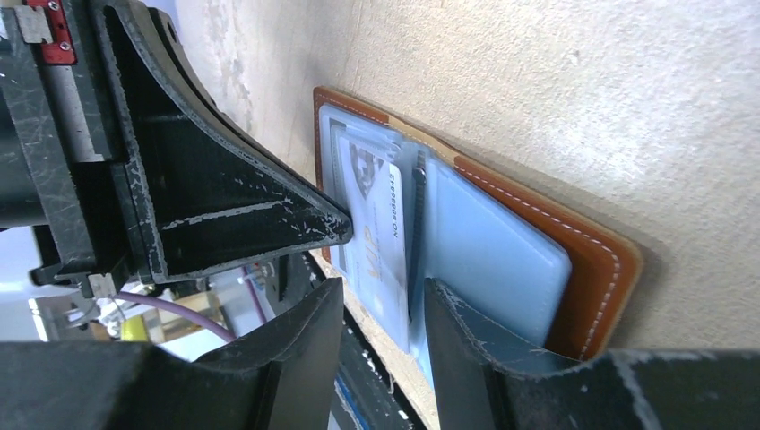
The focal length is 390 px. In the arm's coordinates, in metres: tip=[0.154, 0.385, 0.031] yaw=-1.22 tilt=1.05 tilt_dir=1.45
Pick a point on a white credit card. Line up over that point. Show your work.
White credit card: at (375, 253)
Going straight down, the gripper lands at: (403, 281)
Error right in the picture: about -0.023 m
Error up in the picture: about 0.002 m
Picture right, in the arm's axes = (cos(yaw), sin(yaw)) = (cos(-1.22), sin(-1.22)) = (0.344, -0.939)
Picture up, in the arm's axes = (-sin(yaw), cos(yaw)) = (0.939, 0.344)
Move = error right * picture right + error up * picture up = -0.023 * (0.344, -0.939) + 0.002 * (0.939, 0.344) = (-0.006, 0.022) m
New position = tip + move = (0.154, 0.385) + (-0.006, 0.022) = (0.148, 0.407) m
Distance to move = sqrt((-0.006)^2 + 0.022^2) = 0.023 m
Lined up already (within 0.02 m)? 0.023 >= 0.02, so no
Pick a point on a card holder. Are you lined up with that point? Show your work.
Card holder: at (602, 255)
Going straight down, the gripper lands at: (403, 281)
Error right in the picture: about 0.067 m
Error up in the picture: about 0.040 m
Picture right, in the arm's axes = (cos(yaw), sin(yaw)) = (cos(-1.22), sin(-1.22)) = (0.344, -0.939)
Picture up, in the arm's axes = (-sin(yaw), cos(yaw)) = (0.939, 0.344)
Move = error right * picture right + error up * picture up = 0.067 * (0.344, -0.939) + 0.040 * (0.939, 0.344) = (0.061, -0.049) m
New position = tip + move = (0.154, 0.385) + (0.061, -0.049) = (0.215, 0.336) m
Distance to move = sqrt(0.061^2 + (-0.049)^2) = 0.078 m
Lined up (within 0.02 m)? 0.078 >= 0.02, so no
